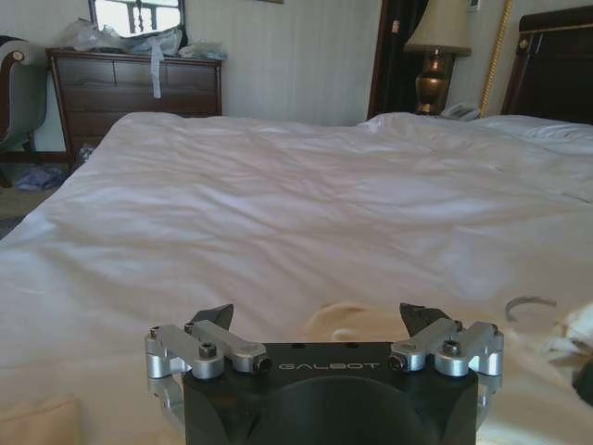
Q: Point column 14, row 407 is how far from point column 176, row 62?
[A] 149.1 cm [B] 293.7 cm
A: B
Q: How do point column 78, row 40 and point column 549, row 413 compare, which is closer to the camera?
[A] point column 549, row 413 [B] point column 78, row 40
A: A
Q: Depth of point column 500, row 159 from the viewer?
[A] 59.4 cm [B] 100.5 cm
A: B
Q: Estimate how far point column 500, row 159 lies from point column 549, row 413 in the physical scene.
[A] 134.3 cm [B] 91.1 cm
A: B
